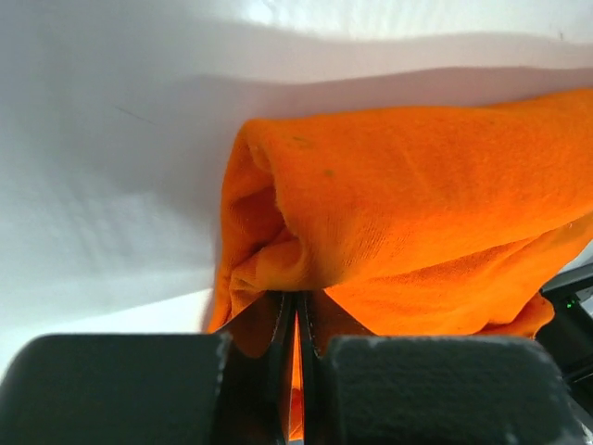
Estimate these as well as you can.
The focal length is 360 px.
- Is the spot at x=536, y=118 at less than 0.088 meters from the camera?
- nope
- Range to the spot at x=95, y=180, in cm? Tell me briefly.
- The estimated depth of the spot at x=95, y=180 from the camera is 9.4 centimeters.
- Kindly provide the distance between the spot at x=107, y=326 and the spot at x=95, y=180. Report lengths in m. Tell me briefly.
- The Euclidean distance from the spot at x=107, y=326 to the spot at x=95, y=180 measures 0.078 meters.
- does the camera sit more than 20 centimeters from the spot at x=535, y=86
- nope
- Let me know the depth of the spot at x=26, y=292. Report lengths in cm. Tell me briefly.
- Relative to the camera, the spot at x=26, y=292 sits at a depth of 11.6 centimeters.
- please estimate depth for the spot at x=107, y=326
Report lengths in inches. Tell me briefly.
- The spot at x=107, y=326 lies at roughly 5.8 inches from the camera.
